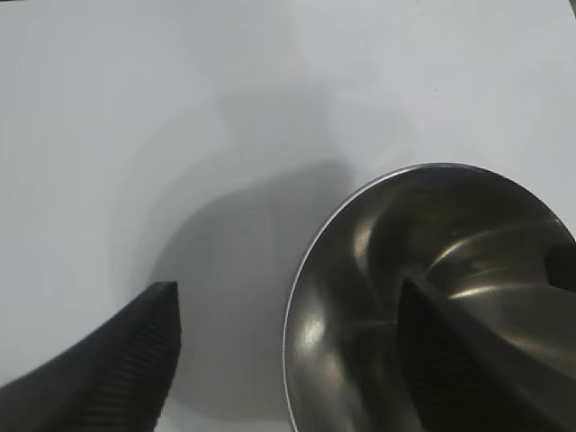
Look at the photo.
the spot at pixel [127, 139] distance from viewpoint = 31.1 cm
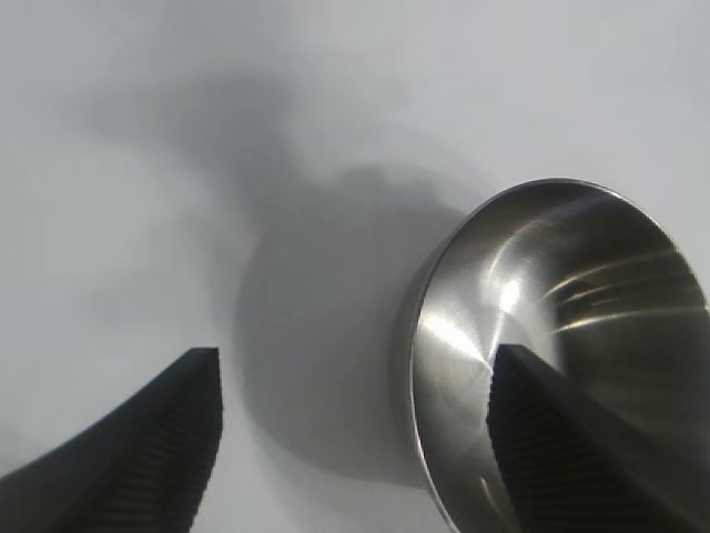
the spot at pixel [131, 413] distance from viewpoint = 9.0 cm
